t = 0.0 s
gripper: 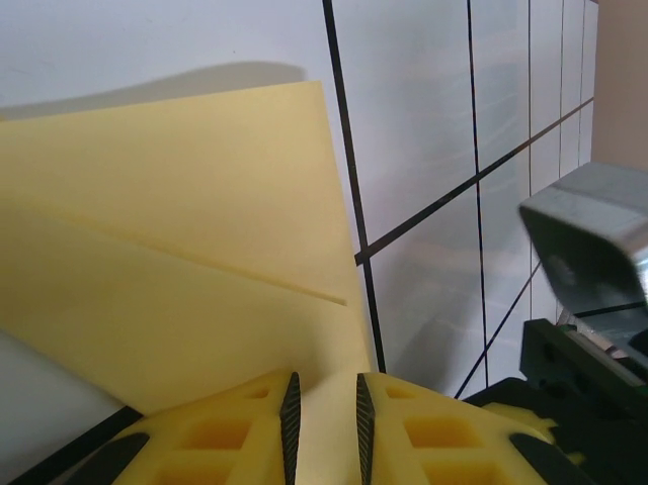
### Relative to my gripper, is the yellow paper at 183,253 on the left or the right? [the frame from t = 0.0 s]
For alignment with the yellow paper at 183,253, the direction of travel is left.

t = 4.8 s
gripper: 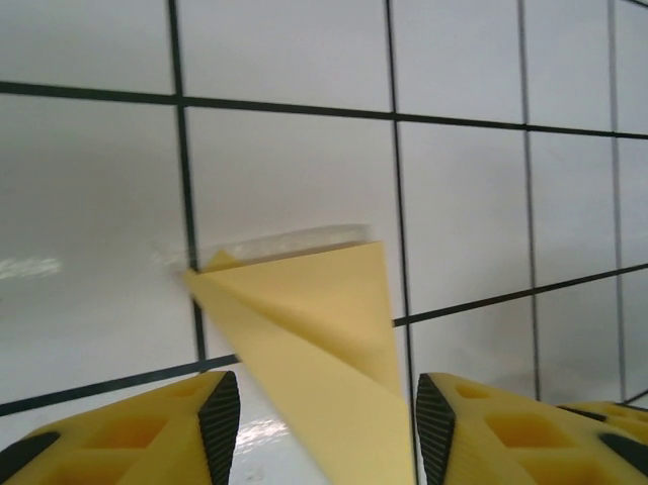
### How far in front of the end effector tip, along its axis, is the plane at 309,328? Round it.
The approach-axis offset between the TCP and the plane at 309,328 is 7 cm.

